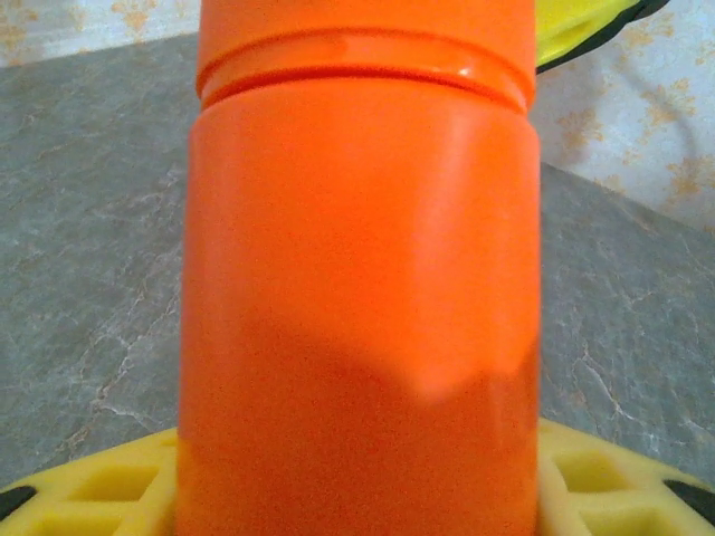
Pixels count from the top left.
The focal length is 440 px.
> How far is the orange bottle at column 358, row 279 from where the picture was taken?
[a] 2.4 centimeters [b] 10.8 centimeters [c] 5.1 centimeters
[c] 5.1 centimeters
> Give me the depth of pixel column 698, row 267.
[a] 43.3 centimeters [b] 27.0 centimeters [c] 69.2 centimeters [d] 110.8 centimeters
[a] 43.3 centimeters
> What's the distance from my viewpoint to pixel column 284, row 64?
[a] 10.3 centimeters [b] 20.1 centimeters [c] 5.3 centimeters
[c] 5.3 centimeters
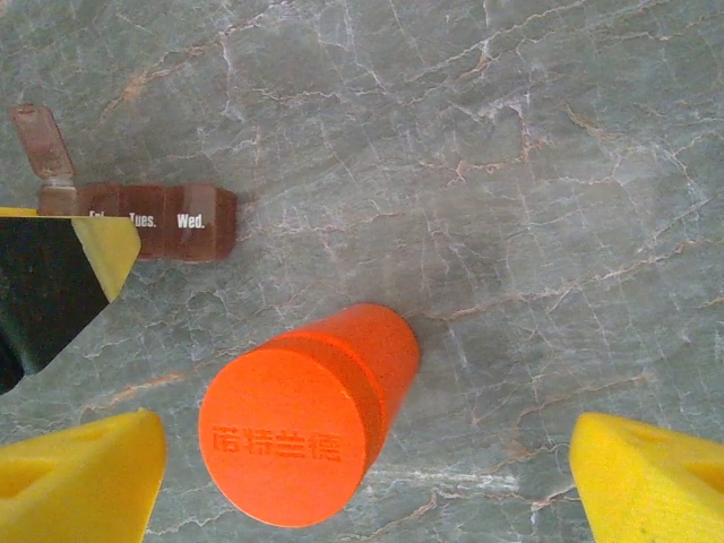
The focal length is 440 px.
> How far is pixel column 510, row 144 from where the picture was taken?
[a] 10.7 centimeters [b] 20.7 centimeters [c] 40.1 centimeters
[b] 20.7 centimeters
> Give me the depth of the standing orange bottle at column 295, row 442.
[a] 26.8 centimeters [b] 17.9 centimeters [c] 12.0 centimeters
[c] 12.0 centimeters
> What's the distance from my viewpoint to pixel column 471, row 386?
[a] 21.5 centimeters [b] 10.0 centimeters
[a] 21.5 centimeters
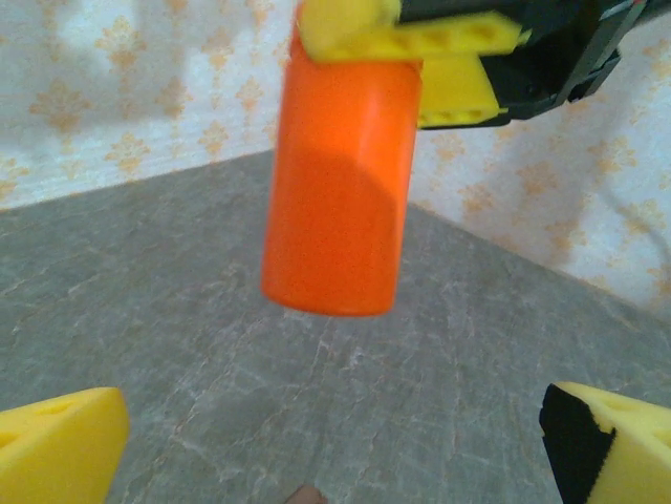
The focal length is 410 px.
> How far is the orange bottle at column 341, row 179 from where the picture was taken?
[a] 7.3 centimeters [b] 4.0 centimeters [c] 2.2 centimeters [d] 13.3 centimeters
[d] 13.3 centimeters
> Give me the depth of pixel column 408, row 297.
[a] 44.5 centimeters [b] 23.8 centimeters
[a] 44.5 centimeters
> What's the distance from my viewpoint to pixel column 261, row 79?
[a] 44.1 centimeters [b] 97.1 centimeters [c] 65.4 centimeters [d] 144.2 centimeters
[c] 65.4 centimeters
